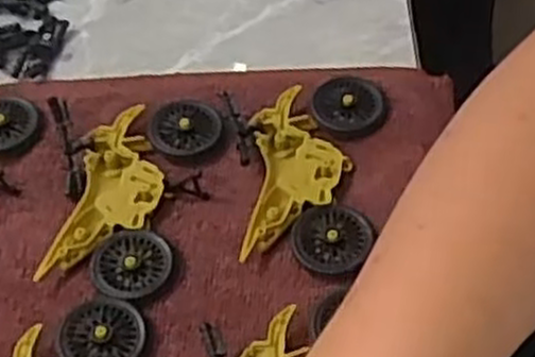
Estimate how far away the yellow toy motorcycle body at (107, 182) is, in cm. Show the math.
Endpoints: (130, 107), (69, 270)
Real span: about 8.4 cm
Span in the image = sqrt((130 - 69)^2 + (270 - 107)^2) = 174 px
Focal length: about 830 px
Distance = focal length * real span / span in the image = 830 * 8.4 / 174 = 40.1 cm
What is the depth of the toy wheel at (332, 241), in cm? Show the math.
Endpoints: (288, 236), (376, 236)
Real span: about 4.0 cm
Span in the image = 376 - 288 = 88 px
Distance = focal length * real span / span in the image = 830 * 4.0 / 88 = 37.7 cm
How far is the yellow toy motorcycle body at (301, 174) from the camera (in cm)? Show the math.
Endpoints: (240, 250), (351, 165)
Real span: about 6.9 cm
Span in the image = sqrt((351 - 240)^2 + (250 - 165)^2) = 140 px
Distance = focal length * real span / span in the image = 830 * 6.9 / 140 = 40.9 cm
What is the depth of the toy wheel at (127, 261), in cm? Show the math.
Endpoints: (89, 266), (176, 266)
Real span: about 4.0 cm
Span in the image = 176 - 89 = 87 px
Distance = focal length * real span / span in the image = 830 * 4.0 / 87 = 38.2 cm
